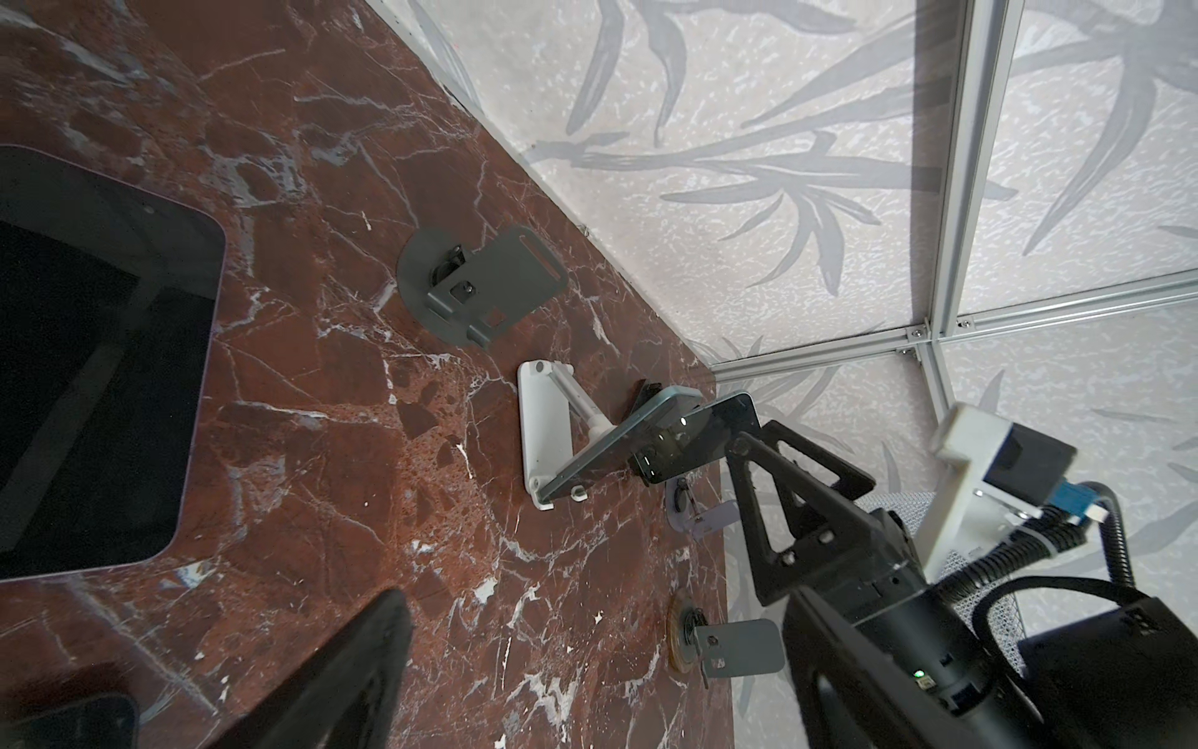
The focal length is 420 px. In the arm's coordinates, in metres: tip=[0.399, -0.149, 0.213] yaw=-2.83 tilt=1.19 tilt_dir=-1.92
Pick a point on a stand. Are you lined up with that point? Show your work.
Stand: pixel (540, 427)
Where the gripper would land, going straight down: (232, 580)
Offset right in the picture ~ 0.197 m
Offset up in the picture ~ 0.106 m
Picture right, in the arm's axes = (cos(yaw), sin(yaw)) = (cos(-2.83), sin(-2.83)) = (-0.952, -0.307)
Picture up, in the arm's axes = (-sin(yaw), cos(yaw)) = (0.307, -0.952)
Move = offset right * picture right + offset up * picture up = 0.197 * (-0.952, -0.307) + 0.106 * (0.307, -0.952) = (-0.155, -0.161) m
Goal = tip + move = (0.399, -0.149) + (-0.155, -0.161) = (0.244, -0.310) m
Distance to move = sqrt((-0.155)**2 + (-0.161)**2) = 0.223 m
Lined up (within 0.02 m)? 0.223 >= 0.02, so no
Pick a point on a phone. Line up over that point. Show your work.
Phone: pixel (615, 447)
Where the gripper would land, going straight down: (232, 580)
Offset right in the picture ~ 0.197 m
Offset up in the picture ~ 0.079 m
Picture right, in the arm's axes = (cos(yaw), sin(yaw)) = (cos(-2.83), sin(-2.83)) = (-0.952, -0.307)
Picture up, in the arm's axes = (-sin(yaw), cos(yaw)) = (0.307, -0.952)
Move = offset right * picture right + offset up * picture up = 0.197 * (-0.952, -0.307) + 0.079 * (0.307, -0.952) = (-0.163, -0.136) m
Goal = tip + move = (0.399, -0.149) + (-0.163, -0.136) = (0.236, -0.285) m
Distance to move = sqrt((-0.163)**2 + (-0.136)**2) = 0.212 m
Lined up to begin with (within 0.02 m)? 0.212 >= 0.02, so no
